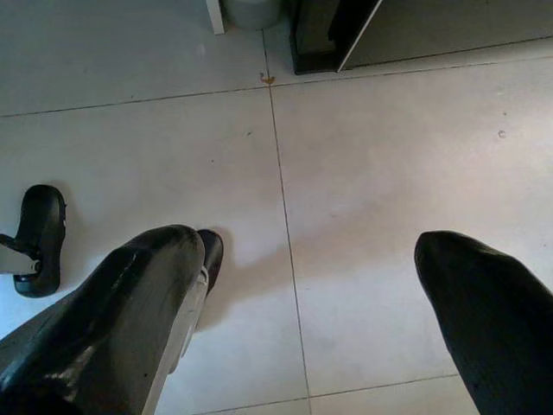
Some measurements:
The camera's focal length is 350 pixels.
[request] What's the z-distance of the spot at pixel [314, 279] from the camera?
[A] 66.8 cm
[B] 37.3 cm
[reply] A
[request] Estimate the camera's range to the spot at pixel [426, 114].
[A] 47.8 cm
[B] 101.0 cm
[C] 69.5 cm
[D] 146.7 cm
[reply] C
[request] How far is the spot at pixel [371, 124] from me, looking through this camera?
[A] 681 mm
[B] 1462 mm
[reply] A
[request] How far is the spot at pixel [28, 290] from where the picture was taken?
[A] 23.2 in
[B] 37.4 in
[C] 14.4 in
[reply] A
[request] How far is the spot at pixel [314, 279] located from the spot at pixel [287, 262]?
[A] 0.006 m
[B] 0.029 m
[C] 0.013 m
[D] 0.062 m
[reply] D
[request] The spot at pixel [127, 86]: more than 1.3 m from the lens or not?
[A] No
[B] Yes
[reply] A
